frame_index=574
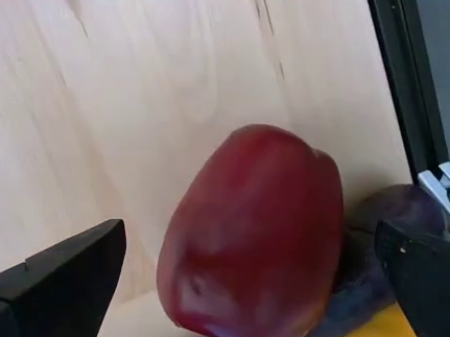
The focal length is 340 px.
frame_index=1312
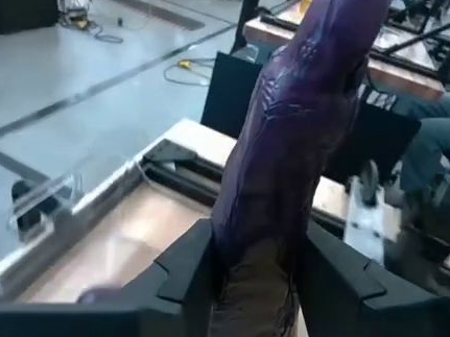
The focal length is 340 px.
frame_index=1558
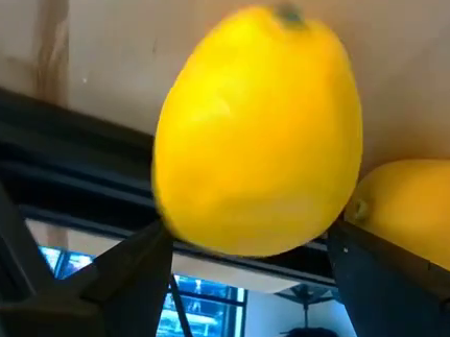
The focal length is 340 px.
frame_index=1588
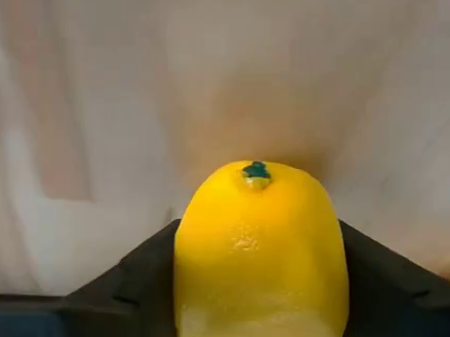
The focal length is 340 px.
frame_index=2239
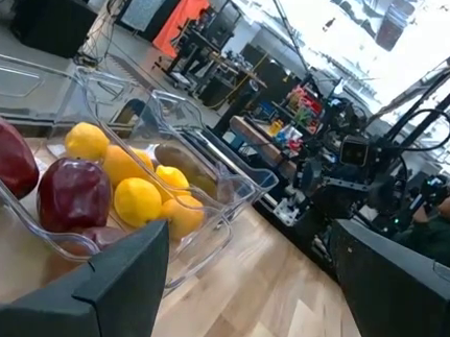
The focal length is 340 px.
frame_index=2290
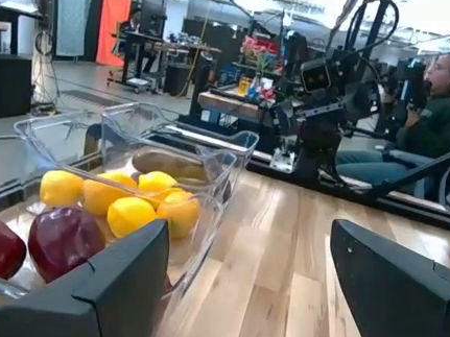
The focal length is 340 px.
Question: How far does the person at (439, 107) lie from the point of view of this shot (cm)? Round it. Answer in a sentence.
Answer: The person at (439, 107) sits 185cm from the camera.

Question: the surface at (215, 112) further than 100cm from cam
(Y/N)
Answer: Y

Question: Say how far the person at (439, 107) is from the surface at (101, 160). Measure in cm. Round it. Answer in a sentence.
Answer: The straight-line distance between the person at (439, 107) and the surface at (101, 160) is 190cm.

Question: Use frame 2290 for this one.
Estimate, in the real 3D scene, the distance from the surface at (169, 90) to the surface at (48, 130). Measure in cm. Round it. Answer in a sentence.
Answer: Going straight from the surface at (169, 90) to the surface at (48, 130) covers 542cm.

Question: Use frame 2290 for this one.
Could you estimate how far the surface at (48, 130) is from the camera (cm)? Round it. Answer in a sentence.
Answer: The distance from the camera to the surface at (48, 130) is 46cm.

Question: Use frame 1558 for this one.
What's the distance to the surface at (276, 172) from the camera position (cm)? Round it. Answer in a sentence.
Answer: The surface at (276, 172) sits 8cm from the camera.

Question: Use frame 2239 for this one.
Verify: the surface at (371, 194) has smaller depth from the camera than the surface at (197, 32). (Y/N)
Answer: Y

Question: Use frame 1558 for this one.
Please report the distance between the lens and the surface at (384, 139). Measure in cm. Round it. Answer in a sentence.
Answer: Seen from the camera, the surface at (384, 139) lies at a depth of 12cm.

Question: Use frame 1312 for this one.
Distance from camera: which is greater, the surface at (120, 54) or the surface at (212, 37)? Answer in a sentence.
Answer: Of the surface at (120, 54) and the surface at (212, 37), the one sitting further away is the surface at (212, 37).

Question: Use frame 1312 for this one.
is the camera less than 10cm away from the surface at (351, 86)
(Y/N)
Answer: Y

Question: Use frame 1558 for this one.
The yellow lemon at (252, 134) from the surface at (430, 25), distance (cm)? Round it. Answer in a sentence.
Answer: The distance of the yellow lemon at (252, 134) from the surface at (430, 25) is about 5cm.

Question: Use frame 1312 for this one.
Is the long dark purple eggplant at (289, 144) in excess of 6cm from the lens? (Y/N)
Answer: Y

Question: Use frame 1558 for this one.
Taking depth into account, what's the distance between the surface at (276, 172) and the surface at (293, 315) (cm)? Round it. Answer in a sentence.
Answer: The distance of the surface at (276, 172) from the surface at (293, 315) is about 321cm.

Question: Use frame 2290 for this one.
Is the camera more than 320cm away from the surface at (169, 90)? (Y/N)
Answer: Y

